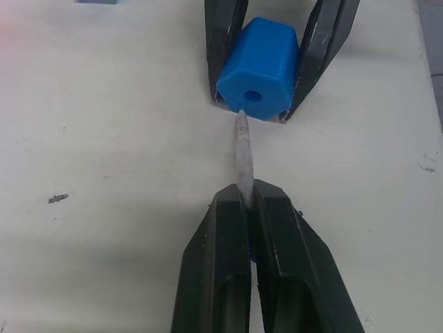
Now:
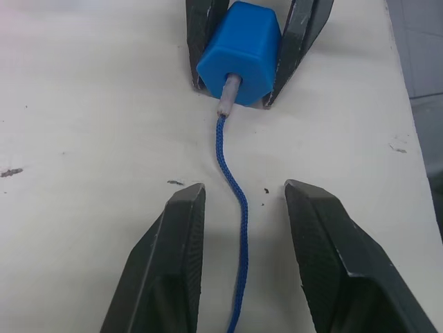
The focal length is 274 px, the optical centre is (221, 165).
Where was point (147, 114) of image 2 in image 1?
[169, 134]
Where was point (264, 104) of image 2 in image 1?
[281, 119]
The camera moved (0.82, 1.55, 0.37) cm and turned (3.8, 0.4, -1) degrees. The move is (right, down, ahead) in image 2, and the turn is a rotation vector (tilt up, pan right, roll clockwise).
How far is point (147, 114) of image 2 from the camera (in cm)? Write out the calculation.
In image 1: (169, 134)
Lens distortion: small
Without the rotation = (169, 134) rotated by (-3.8, -0.4, 1) degrees = (168, 151)
Disparity in y = 151 - 114 = 37 px
Pixels from centre = 151 - 165 = -14 px
Depth = (focal length * move down - pixels from centre * move ahead) / disparity = (274 * 1.55 - (-14) * 0.37) / 37 = (424.7 - (-5.18)) / 37 = 429.88 / 37 = 11.6 cm
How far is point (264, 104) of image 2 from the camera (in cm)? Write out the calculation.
In image 1: (281, 119)
Lens distortion: small
Without the rotation = (281, 119) rotated by (-3.8, -0.4, 1) degrees = (279, 139)
Disparity in y = 139 - 104 = 35 px
Pixels from centre = 139 - 165 = -26 px
Depth = (focal length * move down - pixels from centre * move ahead) / disparity = (274 * 1.55 - (-26) * 0.37) / 35 = (424.7 - (-9.62)) / 35 = 434.32 / 35 = 12.4 cm
